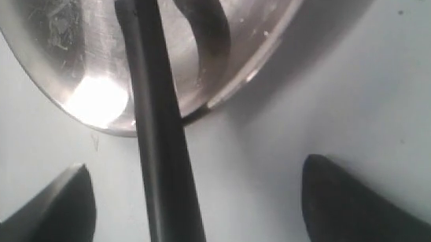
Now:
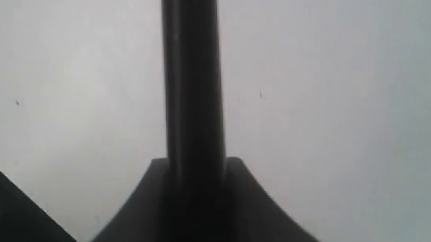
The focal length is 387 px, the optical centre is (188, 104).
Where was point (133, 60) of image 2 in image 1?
hidden
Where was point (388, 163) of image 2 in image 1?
out of view
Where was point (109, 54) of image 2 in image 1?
hidden
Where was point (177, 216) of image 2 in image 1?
moved
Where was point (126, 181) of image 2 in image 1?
out of view
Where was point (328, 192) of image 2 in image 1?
out of view
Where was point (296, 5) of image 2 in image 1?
[215, 236]
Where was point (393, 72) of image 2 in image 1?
out of view
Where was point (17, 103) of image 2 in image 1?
hidden
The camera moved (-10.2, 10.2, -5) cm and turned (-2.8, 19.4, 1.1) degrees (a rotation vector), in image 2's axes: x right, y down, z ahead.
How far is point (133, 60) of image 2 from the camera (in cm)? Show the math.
Same point in image 1: hidden, so can't triangulate
Estimated depth ≈ 26.5 cm
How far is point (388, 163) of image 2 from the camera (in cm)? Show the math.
Same point in image 1: out of view, so can't triangulate
Estimated depth ≈ 21.2 cm
